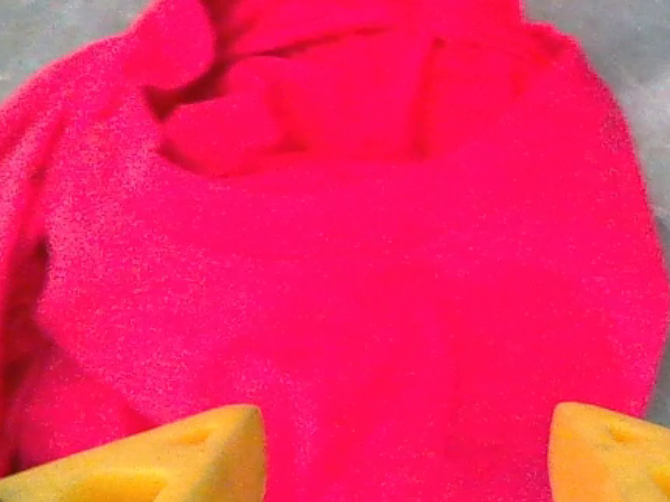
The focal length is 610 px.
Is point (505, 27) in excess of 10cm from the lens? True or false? true
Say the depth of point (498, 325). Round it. 19cm
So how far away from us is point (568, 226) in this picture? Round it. 18cm
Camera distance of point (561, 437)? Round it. 9cm
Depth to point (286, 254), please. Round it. 20cm
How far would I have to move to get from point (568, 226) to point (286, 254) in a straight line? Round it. 9cm
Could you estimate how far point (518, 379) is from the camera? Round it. 19cm
